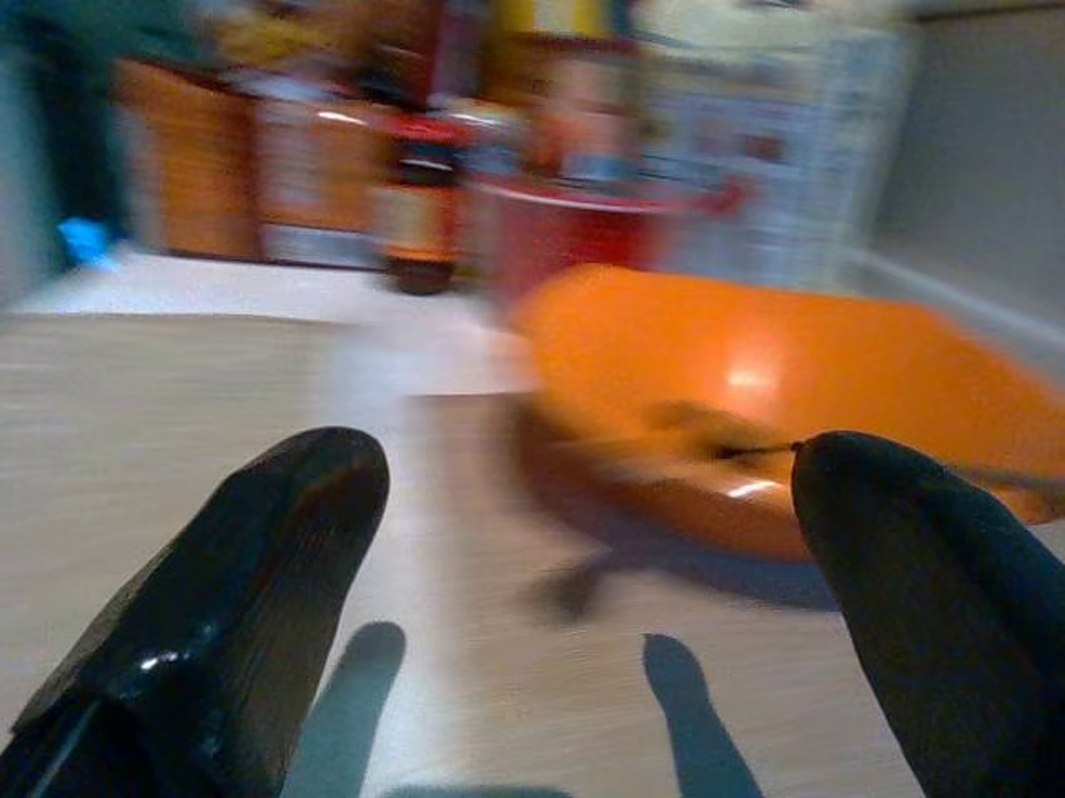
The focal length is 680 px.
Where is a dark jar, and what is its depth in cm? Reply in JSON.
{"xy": [416, 206], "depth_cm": 44.8}
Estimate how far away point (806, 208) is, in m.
0.438
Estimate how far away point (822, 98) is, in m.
0.405
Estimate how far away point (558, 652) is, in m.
0.177
